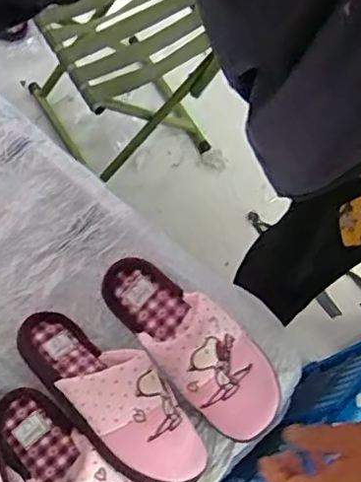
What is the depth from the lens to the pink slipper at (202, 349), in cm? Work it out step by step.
Opposite edges: (116, 261), (270, 427)
Physical size across the view ≈ 25.2 cm
Size in pixels = √((270 - 116)² + (427 - 261)²) = 226 px
Focal length ≈ 560 px
Distance from the camera = focal length × physical size / size in pixels = 560 × 25.2 / 226 = 62.4 cm
